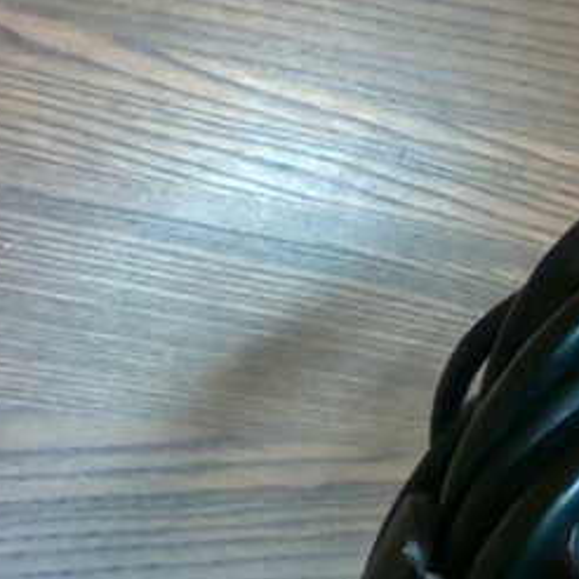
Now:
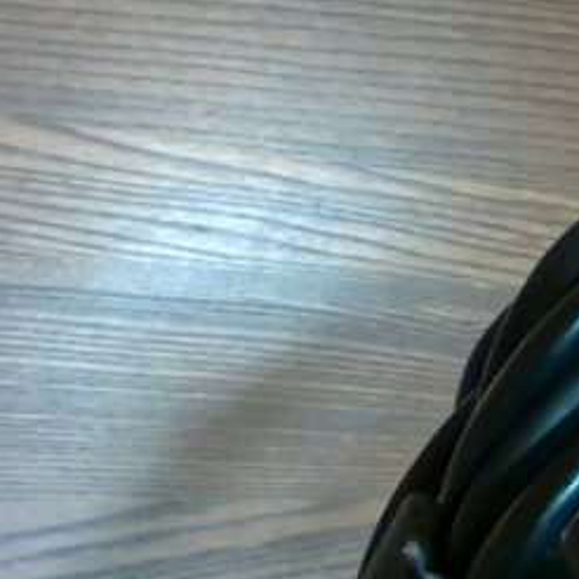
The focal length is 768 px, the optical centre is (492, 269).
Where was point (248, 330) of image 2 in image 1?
[321, 274]
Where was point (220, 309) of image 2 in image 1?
[295, 250]
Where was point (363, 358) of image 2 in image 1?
[431, 314]
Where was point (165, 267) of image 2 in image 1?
[246, 202]
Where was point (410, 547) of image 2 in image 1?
on the gripper
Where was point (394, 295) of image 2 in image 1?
[467, 253]
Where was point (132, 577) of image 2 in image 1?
[189, 504]
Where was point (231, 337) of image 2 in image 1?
[304, 279]
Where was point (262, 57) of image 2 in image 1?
[359, 0]
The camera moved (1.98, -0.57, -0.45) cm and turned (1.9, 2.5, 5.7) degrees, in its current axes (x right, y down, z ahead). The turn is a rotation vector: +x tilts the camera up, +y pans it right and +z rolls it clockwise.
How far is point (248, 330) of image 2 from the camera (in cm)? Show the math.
In image 1: (321, 274)
Lens distortion: small
With the camera's turn undone = (321, 274) rotated by (-1.9, -2.5, -5.7) degrees = (288, 318)
Parallax in x = 288 - 248 = 40 px
Pixels from centre = 288 - 492 = -204 px
Depth = (focal length · move right - pixels from centre · move ahead) / parallax = (768 · 1.98 - (-204) · (-0.45)) / 40 = (1520.64 - 91.8) / 40 = 1428.84 / 40 = 35.7 cm
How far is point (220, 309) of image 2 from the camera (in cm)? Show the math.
In image 1: (295, 250)
Lens distortion: small
With the camera's turn undone = (295, 250) rotated by (-1.9, -2.5, -5.7) degrees = (259, 297)
Parallax in x = 259 - 220 = 39 px
Pixels from centre = 259 - 492 = -233 px
Depth = (focal length · move right - pixels from centre · move ahead) / parallax = (768 · 1.98 - (-233) · (-0.45)) / 39 = (1520.64 - 104.85) / 39 = 1415.79 / 39 = 36.3 cm
